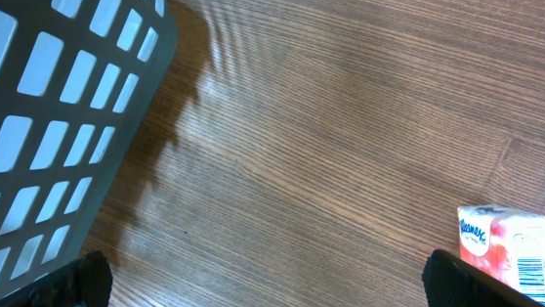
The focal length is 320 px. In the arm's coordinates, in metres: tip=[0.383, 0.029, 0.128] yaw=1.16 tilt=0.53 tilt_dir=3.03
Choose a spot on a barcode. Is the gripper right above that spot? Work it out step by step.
Barcode: at (534, 284)
Where the gripper would land: (299, 212)
Gap right in the picture ≈ 0.122 m
Gap up in the picture ≈ -0.025 m
Picture right, in the arm's axes = (cos(yaw), sin(yaw)) = (cos(1.16), sin(1.16)) = (0.399, 0.917)
Picture up, in the arm's axes = (-sin(yaw), cos(yaw)) = (-0.917, 0.399)
Move = gap right × picture right + gap up × picture up = 0.122 × (0.399, 0.917) + (-0.025) × (-0.917, 0.399) = (0.072, 0.102) m
Goal = tip + move = (0.383, 0.029) + (0.072, 0.102) = (0.455, 0.131) m
Distance to move = √(0.072² + 0.102²) = 0.125 m
Lined up (within 0.02 m)? 0.125 ≥ 0.02, so no
